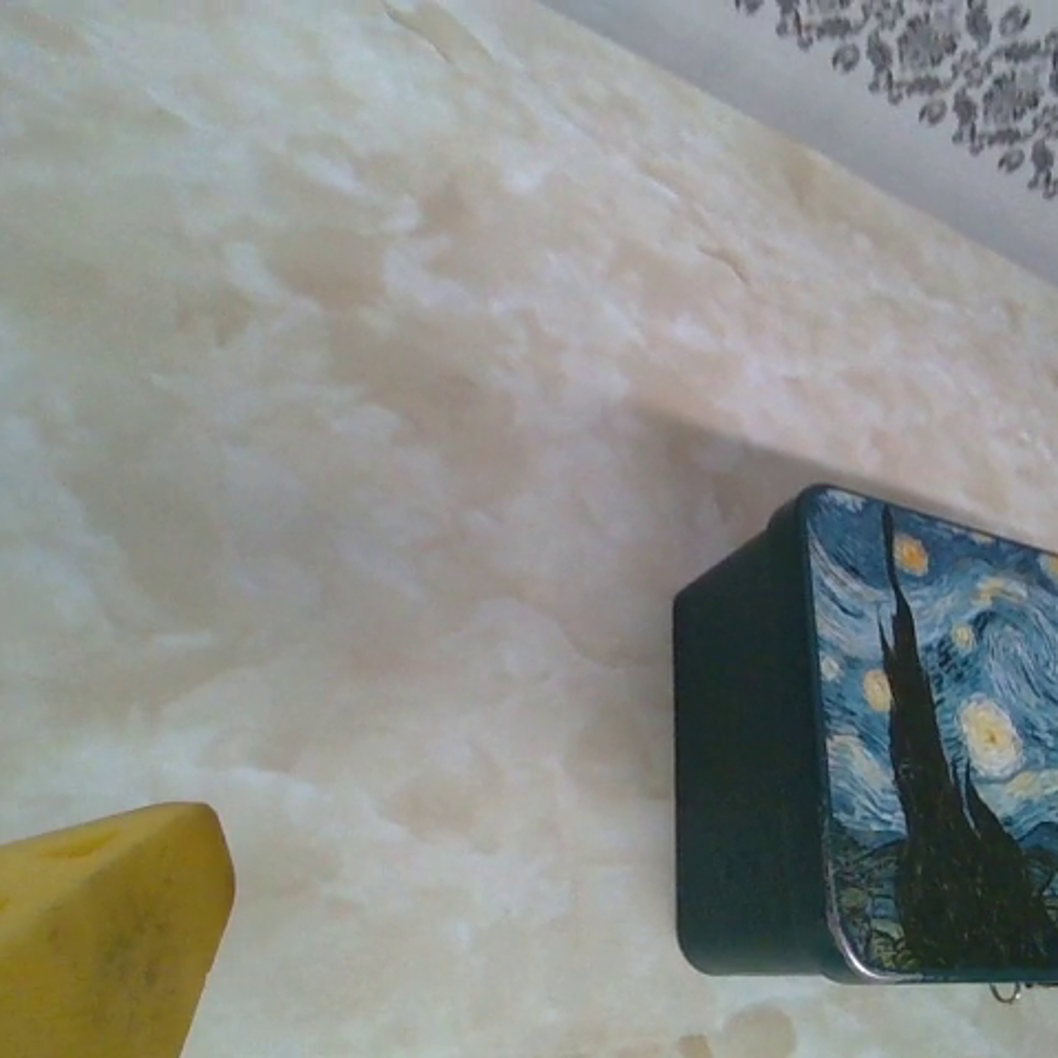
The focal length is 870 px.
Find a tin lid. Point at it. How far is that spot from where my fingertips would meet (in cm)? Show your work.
Where the fingertips would meet: at (662, 854), depth ≈ 9.4 cm
Tin lid: at (1010, 694), depth ≈ 25.1 cm
Ahead = object depth - fingertip depth = 25.1 - 9.4 = 15.7 cm
Right of the fingertips ≈ 10.3 cm
Down from the fingertips ≈ 1.1 cm
Straight-line distance = sqrt(ahead^2 + right^2 + down^2) = sqrt(15.7^2 + 10.3^2 + 1.1^2) = 18.8 cm
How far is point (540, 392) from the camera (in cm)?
31.0
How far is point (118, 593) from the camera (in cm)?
21.8
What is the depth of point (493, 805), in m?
0.24
